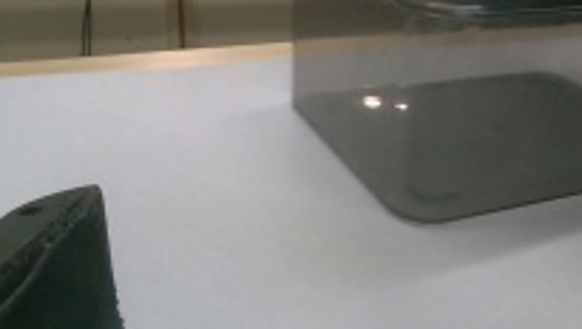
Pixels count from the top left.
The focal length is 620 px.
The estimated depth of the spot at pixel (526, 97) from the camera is 10.3 in.
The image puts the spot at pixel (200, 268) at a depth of 9.9 in.
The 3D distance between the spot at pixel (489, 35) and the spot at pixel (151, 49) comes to 55.4 in.
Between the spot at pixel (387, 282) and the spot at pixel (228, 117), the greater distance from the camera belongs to the spot at pixel (228, 117).
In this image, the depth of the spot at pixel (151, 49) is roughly 61.5 in.
